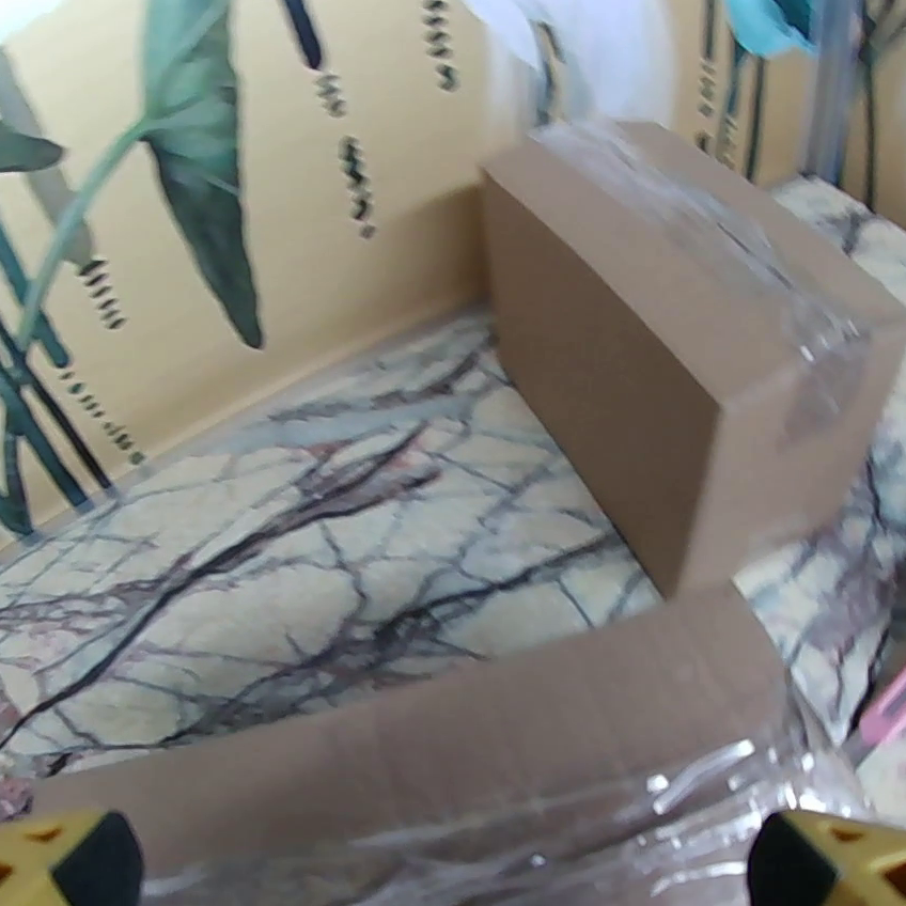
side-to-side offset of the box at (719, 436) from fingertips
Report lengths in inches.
4.7 in to the right
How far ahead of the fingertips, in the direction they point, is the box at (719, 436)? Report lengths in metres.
0.183 m
